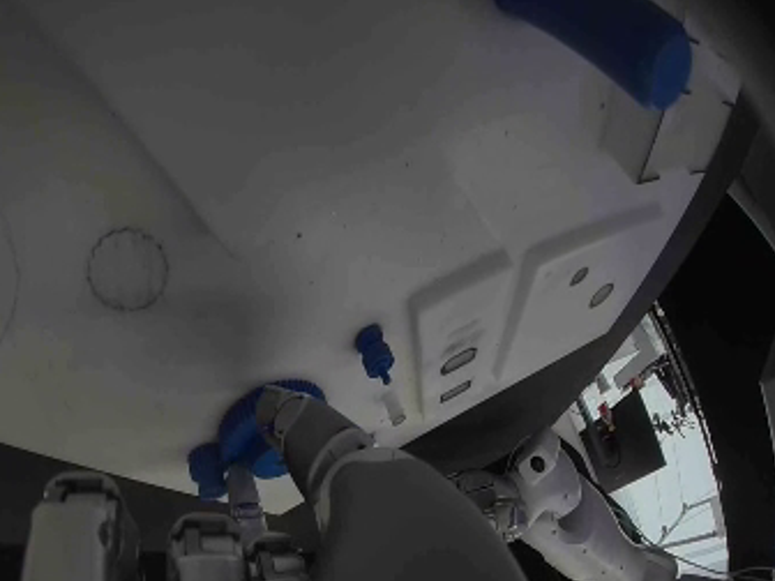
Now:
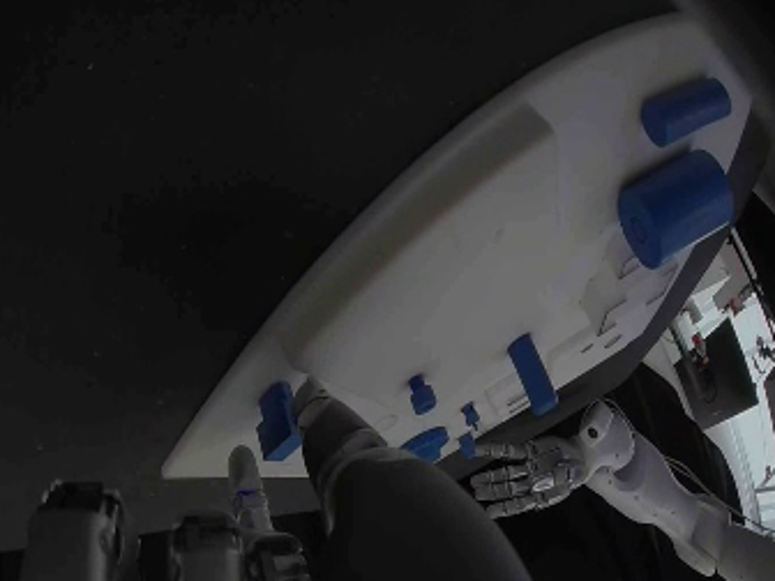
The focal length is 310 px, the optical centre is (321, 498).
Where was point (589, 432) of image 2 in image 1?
[532, 463]
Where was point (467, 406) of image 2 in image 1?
[367, 331]
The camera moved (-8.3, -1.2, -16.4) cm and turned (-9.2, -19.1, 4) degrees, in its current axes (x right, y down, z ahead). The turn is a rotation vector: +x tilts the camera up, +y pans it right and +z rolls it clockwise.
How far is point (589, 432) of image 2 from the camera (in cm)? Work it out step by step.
In image 1: (532, 463)
Lens distortion: too large to triangulate
Depth by eye: about 38.7 cm
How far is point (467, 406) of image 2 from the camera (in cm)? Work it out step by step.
In image 1: (367, 331)
Lens distortion: too large to triangulate
Depth by eye: about 27.1 cm
